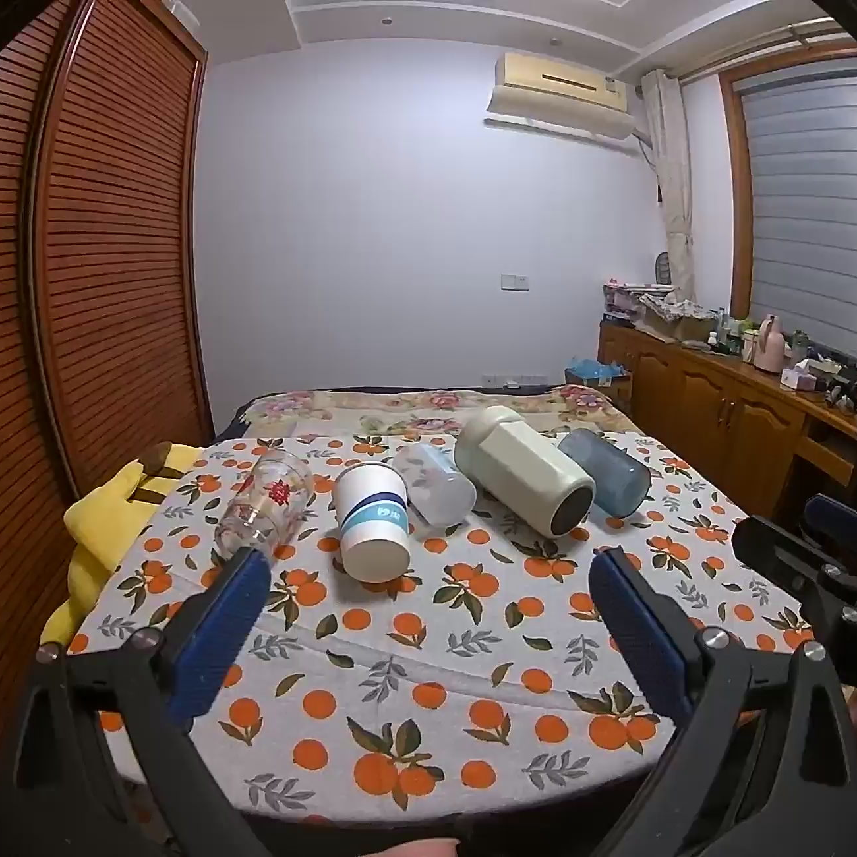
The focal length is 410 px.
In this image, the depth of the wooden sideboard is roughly 55 inches.
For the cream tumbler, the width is 3 inches.
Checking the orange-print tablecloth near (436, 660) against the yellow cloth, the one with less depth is the orange-print tablecloth.
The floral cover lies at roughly 59 inches from the camera.
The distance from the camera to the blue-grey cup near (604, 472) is 15 inches.
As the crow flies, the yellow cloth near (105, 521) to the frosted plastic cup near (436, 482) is 19 inches.
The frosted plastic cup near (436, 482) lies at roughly 14 inches from the camera.
